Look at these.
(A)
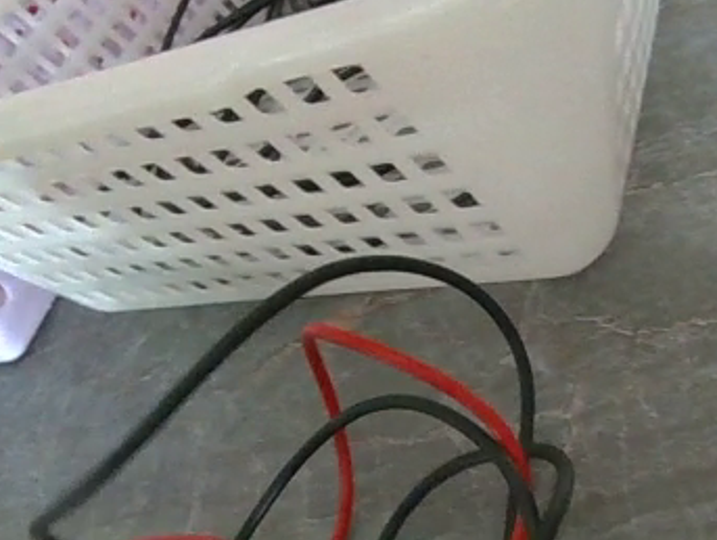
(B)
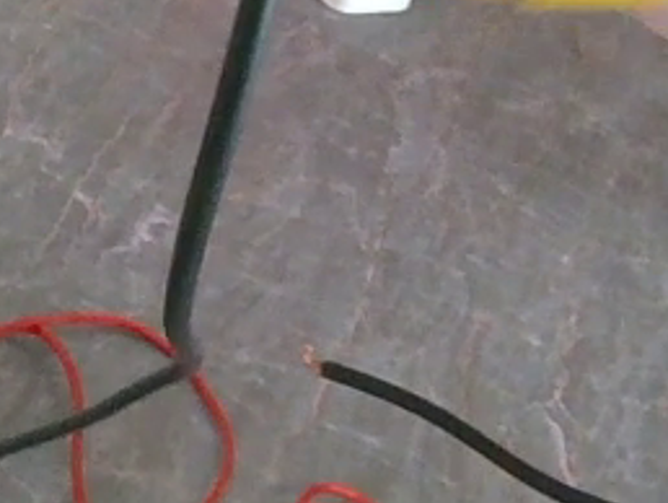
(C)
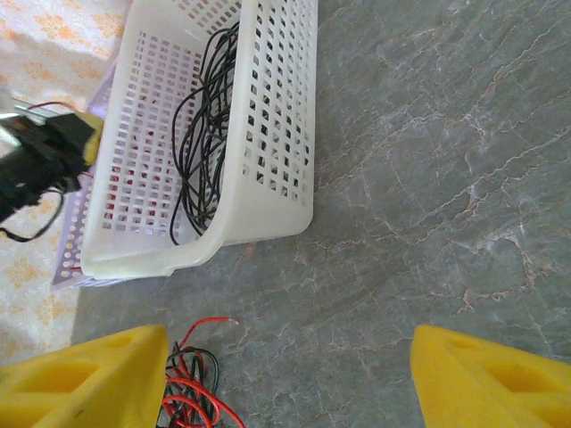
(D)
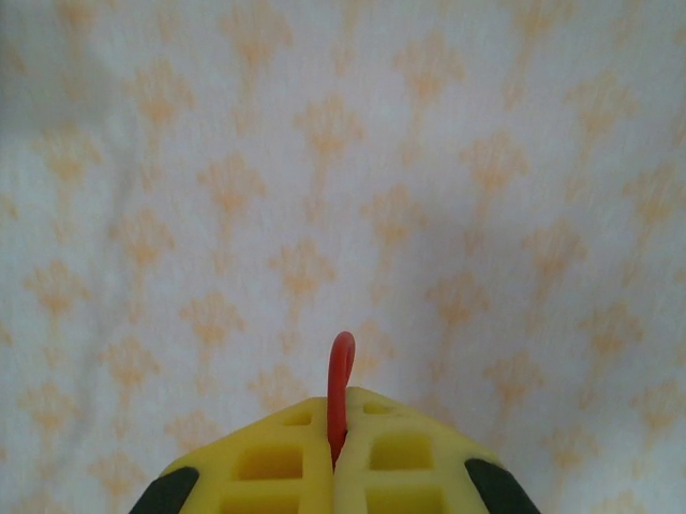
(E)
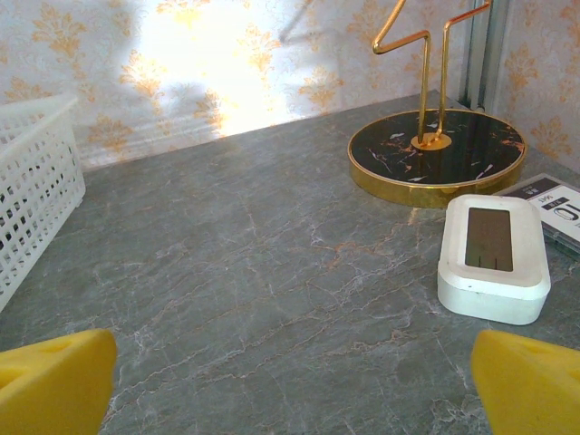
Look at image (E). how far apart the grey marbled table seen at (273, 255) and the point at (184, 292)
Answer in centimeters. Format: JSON {"answer_cm": 7.1}
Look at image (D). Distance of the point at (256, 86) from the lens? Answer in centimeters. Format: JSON {"answer_cm": 34.4}
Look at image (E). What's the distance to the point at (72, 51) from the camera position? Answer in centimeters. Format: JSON {"answer_cm": 40.6}
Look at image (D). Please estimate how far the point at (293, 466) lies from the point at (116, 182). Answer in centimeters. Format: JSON {"answer_cm": 35.5}
